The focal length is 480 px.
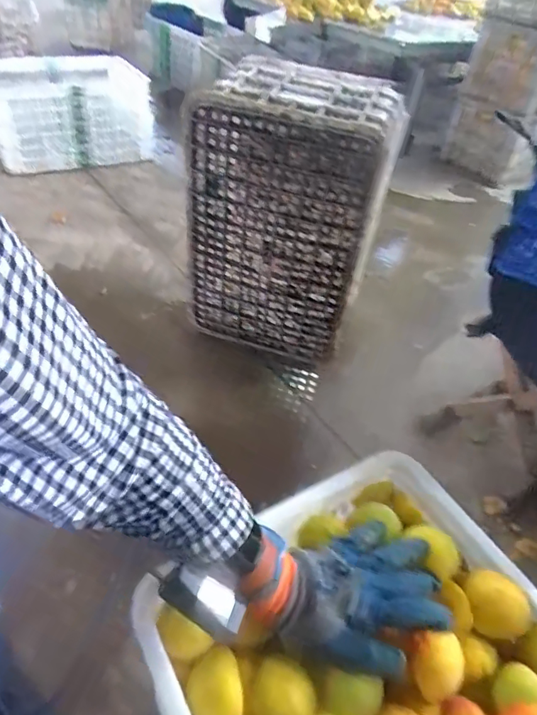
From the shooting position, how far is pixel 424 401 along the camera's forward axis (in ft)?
3.230

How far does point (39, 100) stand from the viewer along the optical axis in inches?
55.84

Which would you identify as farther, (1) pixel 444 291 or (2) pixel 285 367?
(1) pixel 444 291

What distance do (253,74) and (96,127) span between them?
869 millimetres

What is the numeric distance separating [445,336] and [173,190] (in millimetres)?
890

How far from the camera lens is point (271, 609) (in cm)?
42.1

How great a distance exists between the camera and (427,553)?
494 millimetres

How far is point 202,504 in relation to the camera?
388 mm

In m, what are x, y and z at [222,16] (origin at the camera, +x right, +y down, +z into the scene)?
(-0.175, -1.296, 1.819)

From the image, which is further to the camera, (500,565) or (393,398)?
(393,398)

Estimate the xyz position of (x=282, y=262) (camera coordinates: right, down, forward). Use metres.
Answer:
(0.025, -0.176, 0.885)

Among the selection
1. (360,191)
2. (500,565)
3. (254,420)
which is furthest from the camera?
(254,420)

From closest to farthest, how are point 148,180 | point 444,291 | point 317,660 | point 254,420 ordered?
1. point 317,660
2. point 254,420
3. point 444,291
4. point 148,180

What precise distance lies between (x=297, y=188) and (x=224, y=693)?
2.210ft

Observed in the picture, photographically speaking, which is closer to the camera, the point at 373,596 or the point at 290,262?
the point at 373,596

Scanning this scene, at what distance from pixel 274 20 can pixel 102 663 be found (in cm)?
181.1

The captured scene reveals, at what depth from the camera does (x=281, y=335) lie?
1.024 metres

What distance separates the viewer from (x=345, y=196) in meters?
0.768

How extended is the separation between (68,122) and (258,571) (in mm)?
1405

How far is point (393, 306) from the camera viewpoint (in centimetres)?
109.2

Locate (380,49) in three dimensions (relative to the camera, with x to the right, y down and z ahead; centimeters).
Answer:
(33.0, -90.4, 140.8)

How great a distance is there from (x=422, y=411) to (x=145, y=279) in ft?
2.396

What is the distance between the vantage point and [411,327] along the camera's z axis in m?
1.074
